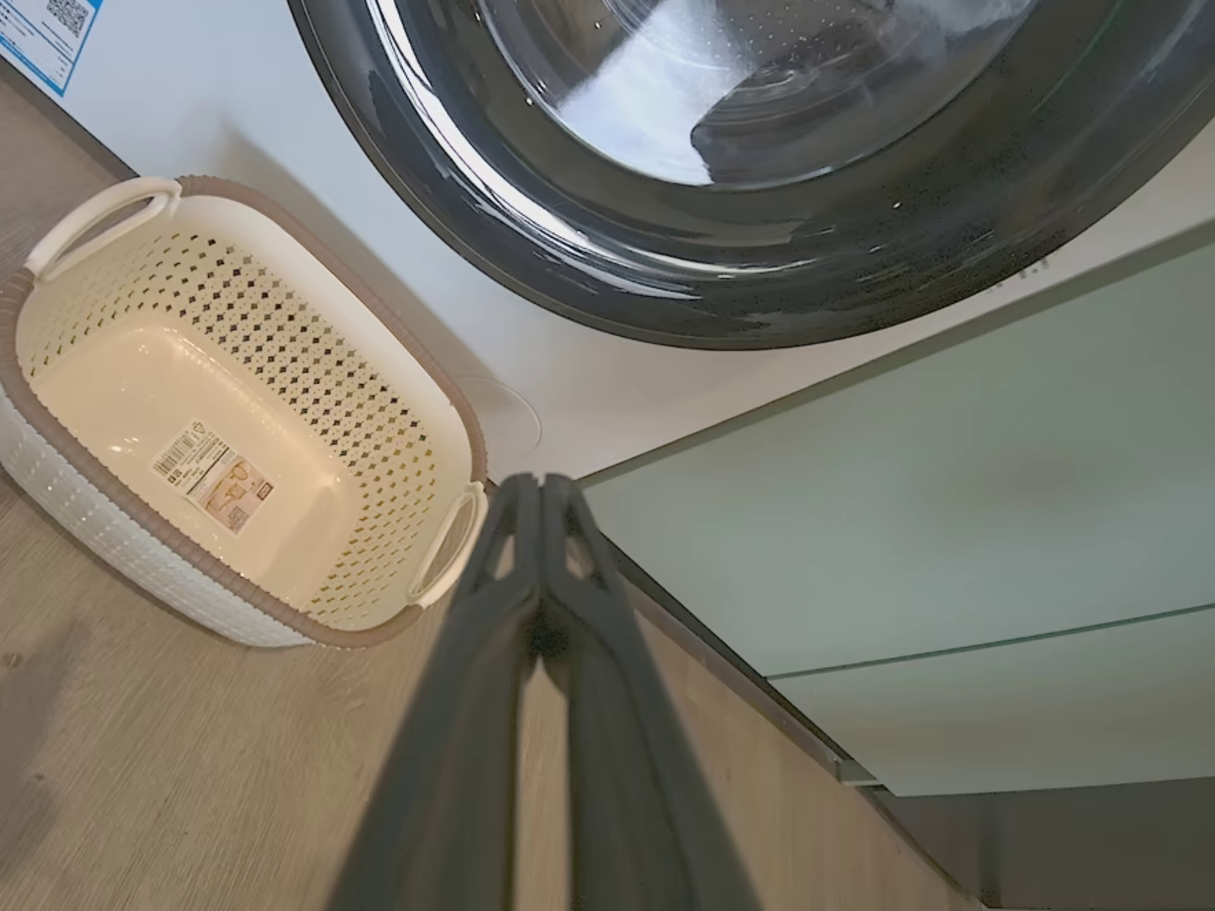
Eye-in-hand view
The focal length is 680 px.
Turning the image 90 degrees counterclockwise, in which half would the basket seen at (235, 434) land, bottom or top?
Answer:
bottom
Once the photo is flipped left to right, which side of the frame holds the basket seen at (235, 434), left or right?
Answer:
right
